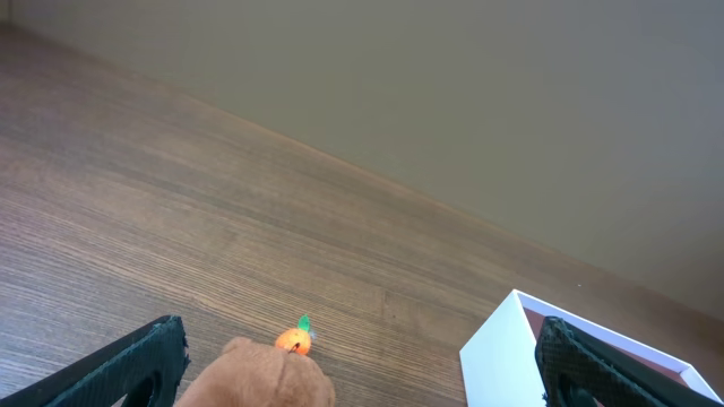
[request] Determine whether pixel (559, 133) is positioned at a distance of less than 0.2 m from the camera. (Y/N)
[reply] N
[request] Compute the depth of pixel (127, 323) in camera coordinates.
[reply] 0.249 m
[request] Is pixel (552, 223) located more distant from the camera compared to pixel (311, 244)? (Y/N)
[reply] Y
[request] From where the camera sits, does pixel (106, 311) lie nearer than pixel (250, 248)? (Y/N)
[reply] Y
